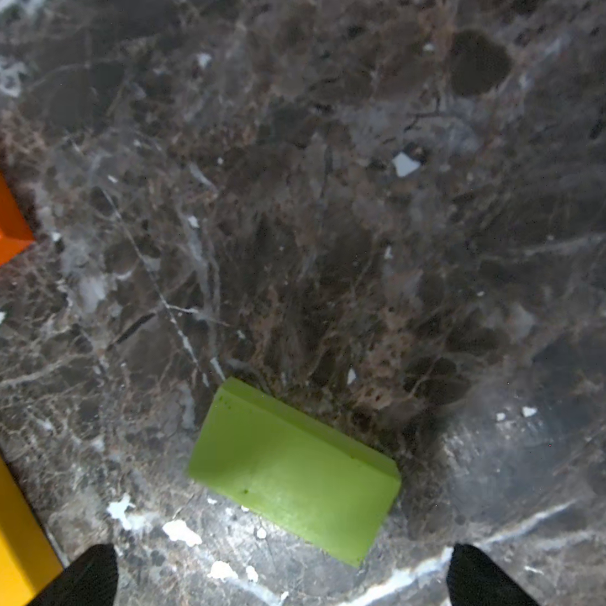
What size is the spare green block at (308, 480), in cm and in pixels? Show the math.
Actual span: about 6.0 cm
Edge pixels: (203, 426), (384, 519)
Span in pixels = sqrt((384 - 203)^2 + (519 - 426)^2) = 203 px
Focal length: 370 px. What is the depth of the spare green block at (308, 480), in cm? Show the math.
Depth = focal length * actual span / span in pixels = 370 * 6.0 / 203 = 10.9 cm
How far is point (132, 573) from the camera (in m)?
0.143
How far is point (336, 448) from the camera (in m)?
0.110
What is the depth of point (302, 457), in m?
0.112
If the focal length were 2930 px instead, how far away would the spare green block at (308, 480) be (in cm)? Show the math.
Depth = focal length * actual span / span in pixels = 2930 * 6.0 / 203 = 86.6 cm
